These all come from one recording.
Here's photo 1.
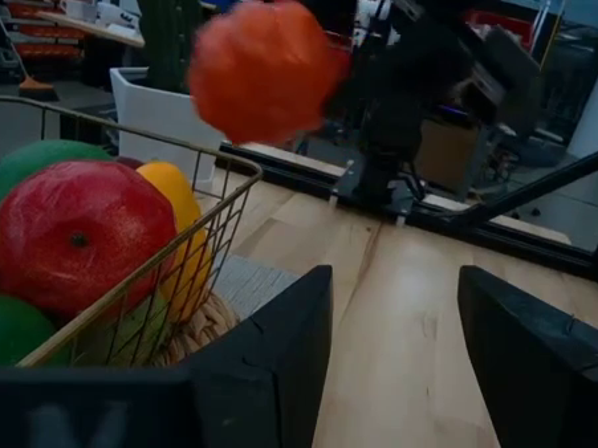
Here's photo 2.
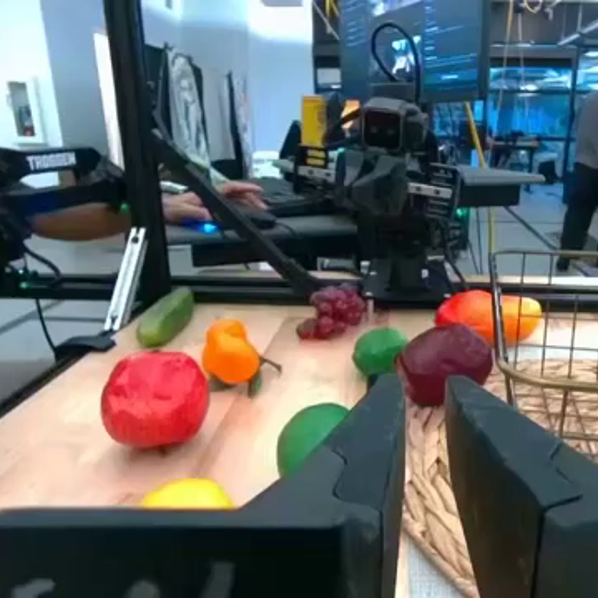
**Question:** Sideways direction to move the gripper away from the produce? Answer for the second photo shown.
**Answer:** Right.

